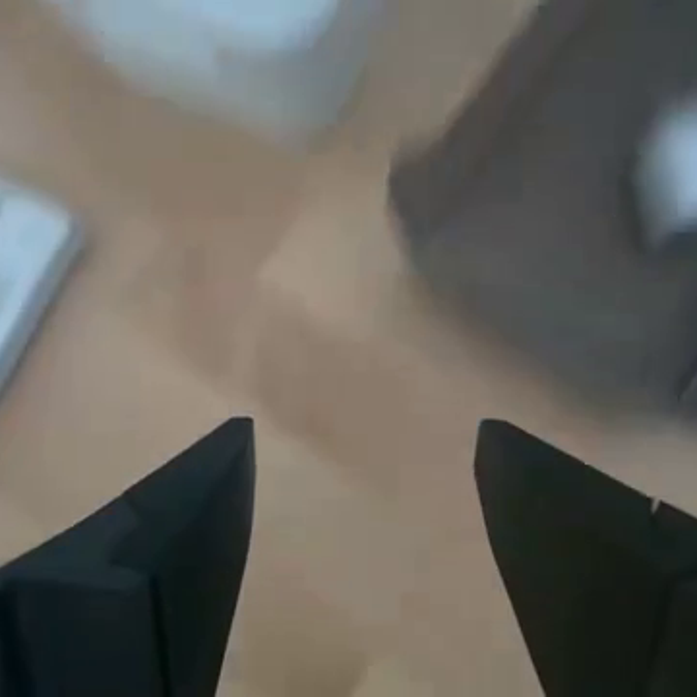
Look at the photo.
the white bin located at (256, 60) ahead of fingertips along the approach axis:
14 cm
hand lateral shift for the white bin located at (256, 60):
left 3 cm
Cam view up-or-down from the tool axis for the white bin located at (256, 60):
up
